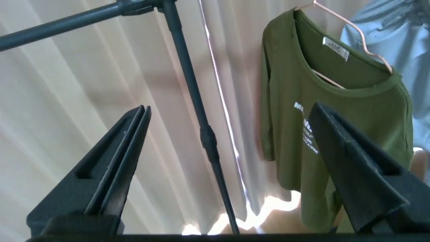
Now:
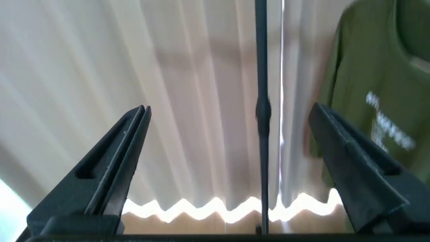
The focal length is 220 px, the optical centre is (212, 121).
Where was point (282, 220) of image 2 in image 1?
[256, 226]
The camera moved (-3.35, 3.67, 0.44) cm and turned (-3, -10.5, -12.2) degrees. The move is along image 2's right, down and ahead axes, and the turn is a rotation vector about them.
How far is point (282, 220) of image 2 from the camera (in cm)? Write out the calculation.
Same point in image 1: (256, 226)
Lens distortion: small
Without the rotation = (256, 226) rotated by (3, 10.5, 12.2) degrees = (275, 228)
Shift in y = 228 - 220 = 8 px, too small to triangulate
Estimated depth: about 92.5 cm
